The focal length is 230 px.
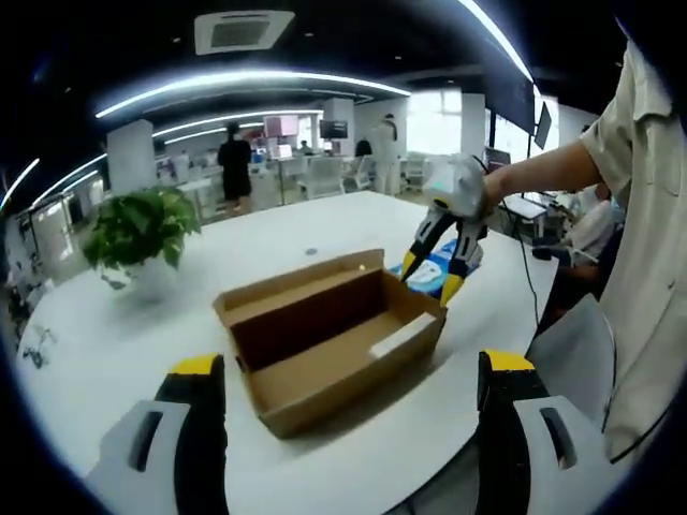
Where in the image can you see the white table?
[129, 333]

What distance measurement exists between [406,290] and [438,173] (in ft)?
0.662

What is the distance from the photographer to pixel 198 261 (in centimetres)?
62.3

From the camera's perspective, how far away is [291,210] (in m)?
1.068

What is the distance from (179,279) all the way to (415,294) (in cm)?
63.9

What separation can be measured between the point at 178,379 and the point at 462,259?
0.316 meters

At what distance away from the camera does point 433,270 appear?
0.497 m

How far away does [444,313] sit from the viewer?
0.309 m

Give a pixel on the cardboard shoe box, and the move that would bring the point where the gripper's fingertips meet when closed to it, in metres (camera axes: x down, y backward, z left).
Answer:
(333, 338), offset (0.094, -0.252, 0.030)

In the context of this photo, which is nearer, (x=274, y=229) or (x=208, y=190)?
(x=274, y=229)

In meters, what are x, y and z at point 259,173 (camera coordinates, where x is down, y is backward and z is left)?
(-1.124, -2.776, 1.269)

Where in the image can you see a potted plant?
(140, 231)

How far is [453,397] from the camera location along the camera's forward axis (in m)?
0.260

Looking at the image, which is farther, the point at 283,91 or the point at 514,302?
the point at 283,91

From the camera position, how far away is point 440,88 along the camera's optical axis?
4.051 metres

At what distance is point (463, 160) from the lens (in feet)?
0.777

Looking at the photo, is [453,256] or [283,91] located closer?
[453,256]

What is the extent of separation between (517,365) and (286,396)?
0.989ft

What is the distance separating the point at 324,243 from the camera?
2.380 ft

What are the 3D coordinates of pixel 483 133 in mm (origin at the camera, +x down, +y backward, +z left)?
(-2642, -3789, -2850)
